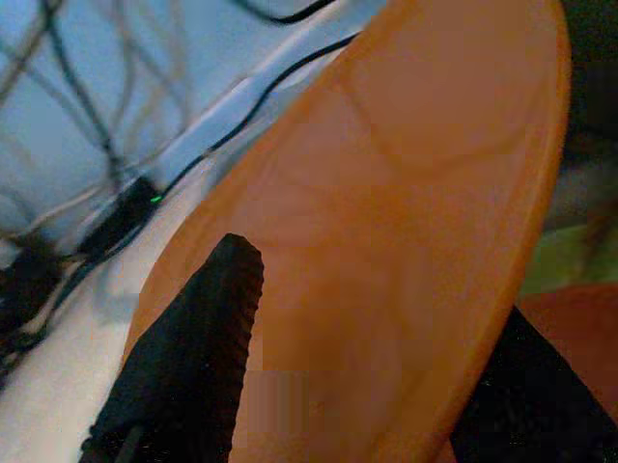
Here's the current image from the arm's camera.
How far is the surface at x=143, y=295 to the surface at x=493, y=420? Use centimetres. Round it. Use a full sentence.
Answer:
The real-world distance between the surface at x=143, y=295 and the surface at x=493, y=420 is approximately 21 cm.
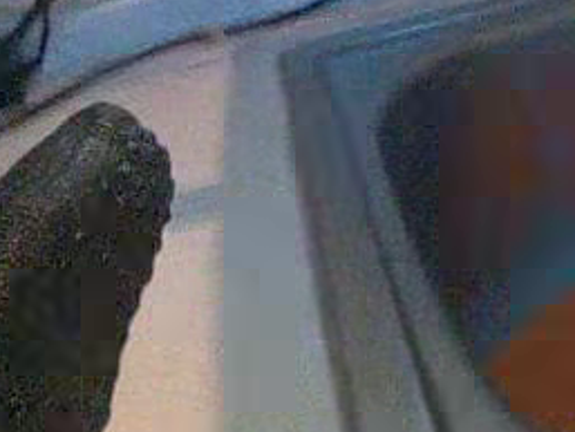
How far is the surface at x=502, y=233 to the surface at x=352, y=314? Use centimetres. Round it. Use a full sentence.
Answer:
The real-world distance between the surface at x=502, y=233 and the surface at x=352, y=314 is approximately 23 cm.
